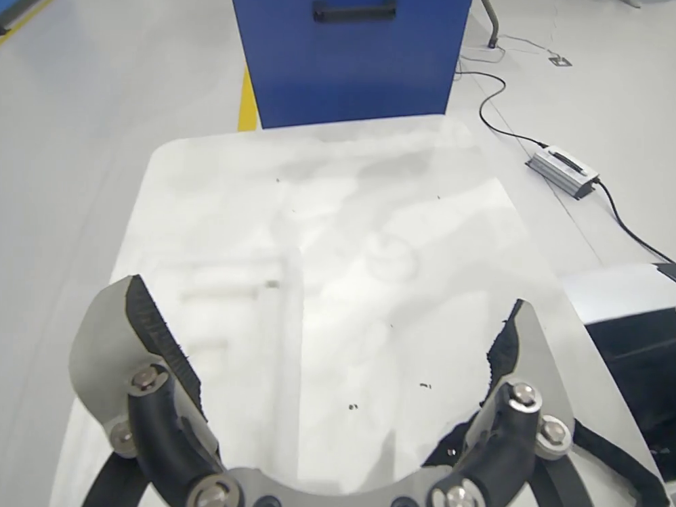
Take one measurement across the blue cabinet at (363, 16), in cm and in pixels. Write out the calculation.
Real span ~ 39.9 cm
Edge pixels: (239, 27), (468, 8)
Span in the image = sqrt((468 - 239)**2 + (27 - 8)**2) = 230 px
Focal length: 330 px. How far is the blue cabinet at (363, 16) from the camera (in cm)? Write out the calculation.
Distance = focal length * real span / span in the image = 330 * 39.9 / 230 = 57.2 cm
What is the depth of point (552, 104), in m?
1.760
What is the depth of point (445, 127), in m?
0.616
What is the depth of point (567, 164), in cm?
136.4
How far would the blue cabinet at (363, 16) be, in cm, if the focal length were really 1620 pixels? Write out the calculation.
Distance = focal length * real span / span in the image = 1620 * 39.9 / 230 = 281.0 cm
